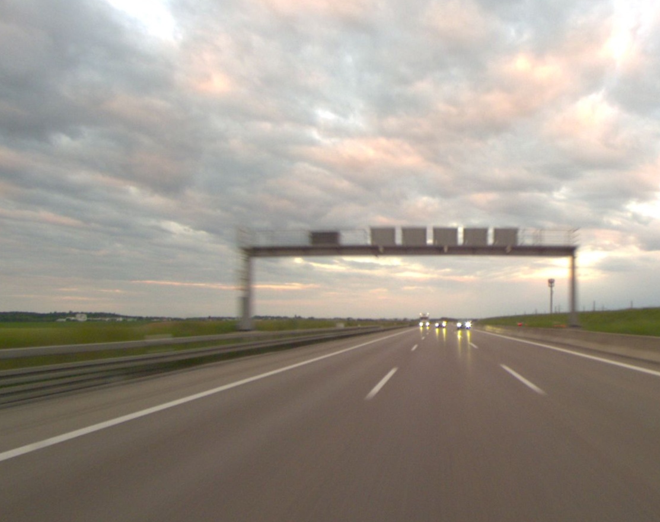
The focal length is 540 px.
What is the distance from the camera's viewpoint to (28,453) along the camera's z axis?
8.11 meters

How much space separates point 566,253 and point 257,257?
1841cm

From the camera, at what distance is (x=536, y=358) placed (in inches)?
774

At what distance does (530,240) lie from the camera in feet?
99.4

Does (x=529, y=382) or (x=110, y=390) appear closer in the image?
(x=529, y=382)

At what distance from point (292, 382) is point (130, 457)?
27.0ft

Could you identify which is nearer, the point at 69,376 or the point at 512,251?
the point at 69,376

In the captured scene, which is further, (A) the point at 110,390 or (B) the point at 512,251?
(B) the point at 512,251

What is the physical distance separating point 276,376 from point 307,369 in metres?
2.19

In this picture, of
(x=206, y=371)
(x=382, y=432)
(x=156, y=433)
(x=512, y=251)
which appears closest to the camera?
(x=382, y=432)

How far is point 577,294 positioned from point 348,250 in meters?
13.8

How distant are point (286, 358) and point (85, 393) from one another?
39.7ft

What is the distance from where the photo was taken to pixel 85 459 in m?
7.41

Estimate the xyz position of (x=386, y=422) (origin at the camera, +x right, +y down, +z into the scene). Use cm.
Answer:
(97, 264, 867)

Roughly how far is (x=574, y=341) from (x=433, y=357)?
8454 millimetres

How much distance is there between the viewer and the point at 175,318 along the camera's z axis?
2883 centimetres

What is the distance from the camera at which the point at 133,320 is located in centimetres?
2338

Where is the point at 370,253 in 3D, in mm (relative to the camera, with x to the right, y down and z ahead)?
(2656, -443, 32614)

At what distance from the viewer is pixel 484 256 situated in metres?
31.5

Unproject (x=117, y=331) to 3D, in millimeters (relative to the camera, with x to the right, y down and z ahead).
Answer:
(-7912, 2808, 22759)

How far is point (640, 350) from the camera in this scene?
54.9ft

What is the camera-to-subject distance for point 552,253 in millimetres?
30327

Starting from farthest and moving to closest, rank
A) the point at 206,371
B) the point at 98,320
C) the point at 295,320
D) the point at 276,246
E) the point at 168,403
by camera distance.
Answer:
the point at 295,320, the point at 276,246, the point at 98,320, the point at 206,371, the point at 168,403
